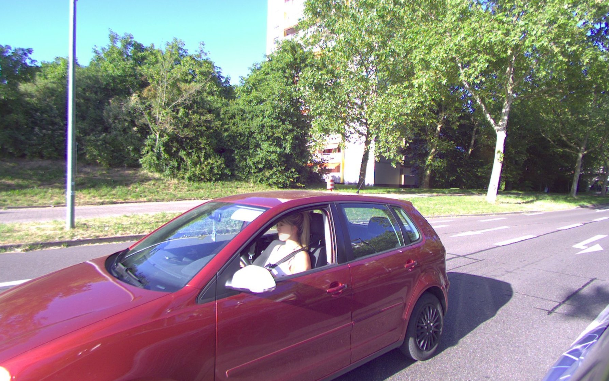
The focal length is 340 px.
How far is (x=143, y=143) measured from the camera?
19261mm

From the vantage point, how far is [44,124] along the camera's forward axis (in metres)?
17.7

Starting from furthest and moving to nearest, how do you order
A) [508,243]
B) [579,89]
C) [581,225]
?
[579,89] > [581,225] > [508,243]

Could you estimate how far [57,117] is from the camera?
18214 mm

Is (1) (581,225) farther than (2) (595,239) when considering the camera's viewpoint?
Yes

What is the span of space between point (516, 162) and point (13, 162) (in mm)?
54252

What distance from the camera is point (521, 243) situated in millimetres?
9349

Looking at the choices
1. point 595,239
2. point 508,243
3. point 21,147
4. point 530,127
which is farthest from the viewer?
point 530,127

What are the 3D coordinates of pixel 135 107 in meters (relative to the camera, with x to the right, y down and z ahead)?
(-10.10, -4.79, 20.09)

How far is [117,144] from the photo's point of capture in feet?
62.3

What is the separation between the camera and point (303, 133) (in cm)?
2388

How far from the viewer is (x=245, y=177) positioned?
21.8 metres

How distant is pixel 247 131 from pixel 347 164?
27.9 meters

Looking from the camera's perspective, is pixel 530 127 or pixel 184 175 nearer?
pixel 184 175

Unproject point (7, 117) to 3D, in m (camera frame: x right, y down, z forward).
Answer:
(-14.47, -3.43, 16.34)

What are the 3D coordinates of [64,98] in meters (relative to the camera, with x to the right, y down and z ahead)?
(-13.02, -4.81, 18.23)

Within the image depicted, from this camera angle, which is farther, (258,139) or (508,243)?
(258,139)

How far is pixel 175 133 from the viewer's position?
1997 centimetres

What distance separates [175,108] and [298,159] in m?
8.53

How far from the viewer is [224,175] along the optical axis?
829 inches

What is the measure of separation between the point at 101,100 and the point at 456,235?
70.3 ft

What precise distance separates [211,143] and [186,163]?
84.6 inches

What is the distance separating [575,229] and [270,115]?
56.3ft
